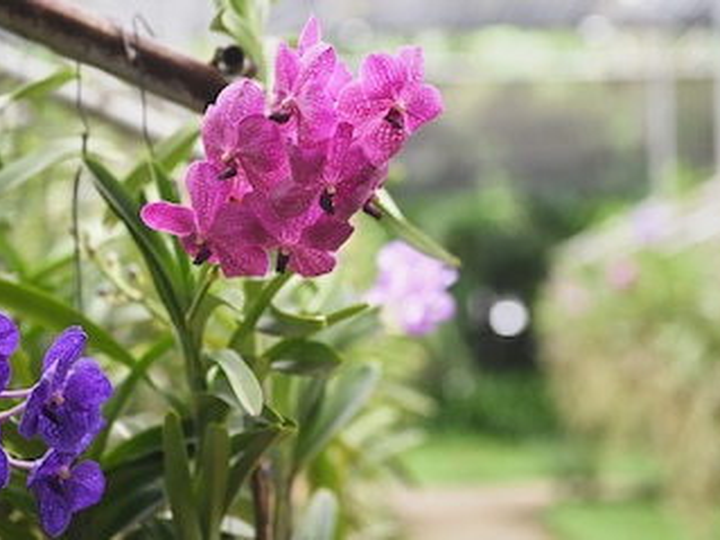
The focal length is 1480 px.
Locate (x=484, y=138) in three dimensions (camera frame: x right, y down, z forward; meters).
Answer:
(0.98, -1.03, 11.63)

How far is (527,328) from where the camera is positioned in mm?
12305

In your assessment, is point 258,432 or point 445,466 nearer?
point 258,432

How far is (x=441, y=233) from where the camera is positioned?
38.6 feet

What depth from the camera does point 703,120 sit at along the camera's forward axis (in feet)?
32.8

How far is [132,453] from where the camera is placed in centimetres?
108

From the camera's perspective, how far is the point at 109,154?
1517 millimetres

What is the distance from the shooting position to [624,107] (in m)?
11.2

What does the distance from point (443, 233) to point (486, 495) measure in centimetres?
369

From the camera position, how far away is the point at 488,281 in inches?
474

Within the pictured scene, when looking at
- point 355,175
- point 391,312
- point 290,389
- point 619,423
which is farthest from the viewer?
point 619,423

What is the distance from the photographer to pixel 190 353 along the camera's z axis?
105cm

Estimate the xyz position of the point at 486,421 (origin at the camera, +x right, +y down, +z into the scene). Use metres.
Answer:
(0.99, 1.19, 11.64)

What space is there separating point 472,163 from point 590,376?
4.67 metres

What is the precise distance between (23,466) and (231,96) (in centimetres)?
26

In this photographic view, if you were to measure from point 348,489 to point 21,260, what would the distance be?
1.29m

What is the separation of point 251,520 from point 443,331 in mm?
9888

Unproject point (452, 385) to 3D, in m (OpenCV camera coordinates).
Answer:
(0.73, 0.91, 11.72)

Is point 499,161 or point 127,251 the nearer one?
point 127,251

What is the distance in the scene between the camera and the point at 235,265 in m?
0.86

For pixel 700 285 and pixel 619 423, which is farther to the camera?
pixel 619 423

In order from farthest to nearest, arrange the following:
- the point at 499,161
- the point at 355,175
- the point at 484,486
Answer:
the point at 499,161 → the point at 484,486 → the point at 355,175

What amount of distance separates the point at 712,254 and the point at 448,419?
6.77 metres
